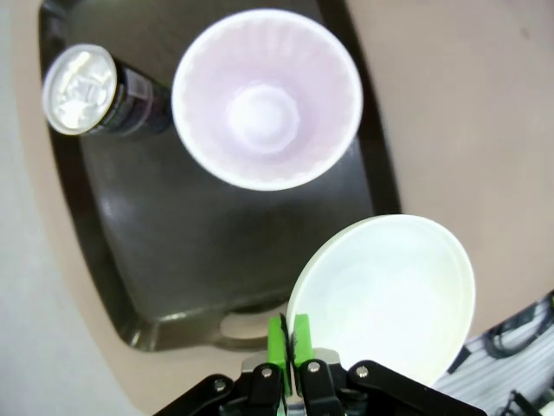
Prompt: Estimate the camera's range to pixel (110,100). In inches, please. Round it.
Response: approx. 6 inches

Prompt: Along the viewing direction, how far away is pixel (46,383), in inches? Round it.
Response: approx. 13 inches

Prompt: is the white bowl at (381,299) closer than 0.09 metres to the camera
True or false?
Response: false

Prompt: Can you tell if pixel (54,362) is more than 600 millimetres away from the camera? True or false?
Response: false

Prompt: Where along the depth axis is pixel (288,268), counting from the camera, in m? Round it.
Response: approx. 0.30 metres

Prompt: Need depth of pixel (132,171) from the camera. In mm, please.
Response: approx. 261 millimetres

